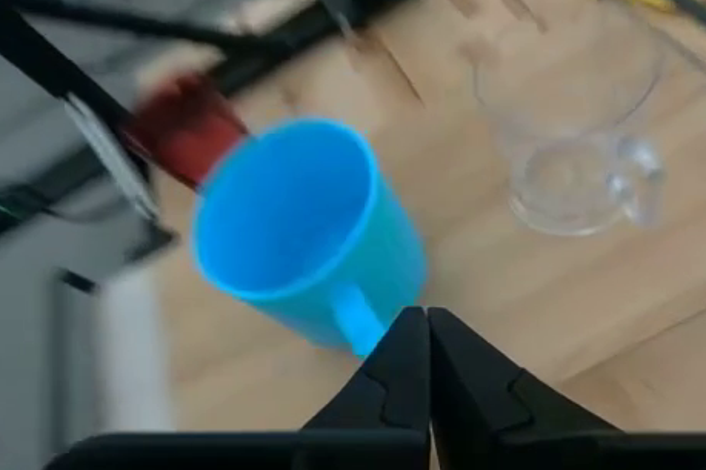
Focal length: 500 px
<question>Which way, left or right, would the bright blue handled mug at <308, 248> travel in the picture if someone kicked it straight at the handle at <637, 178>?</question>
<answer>Right</answer>
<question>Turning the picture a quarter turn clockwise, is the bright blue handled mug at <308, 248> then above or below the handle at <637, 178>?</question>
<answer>Above</answer>
